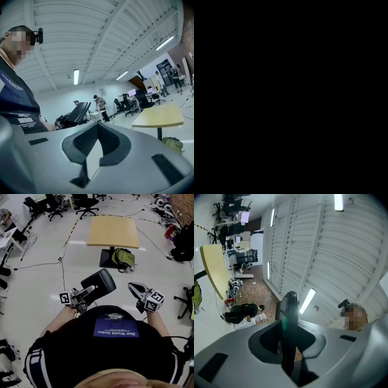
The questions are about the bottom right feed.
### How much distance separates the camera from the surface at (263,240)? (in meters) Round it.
2.85 m.

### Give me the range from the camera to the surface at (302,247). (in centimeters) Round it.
170 cm.

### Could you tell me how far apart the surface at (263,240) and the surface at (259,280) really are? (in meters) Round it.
3.11 m.

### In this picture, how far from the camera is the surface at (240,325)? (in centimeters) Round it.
136 cm.

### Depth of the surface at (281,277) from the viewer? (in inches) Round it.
118 in.

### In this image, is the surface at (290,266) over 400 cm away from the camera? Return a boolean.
False

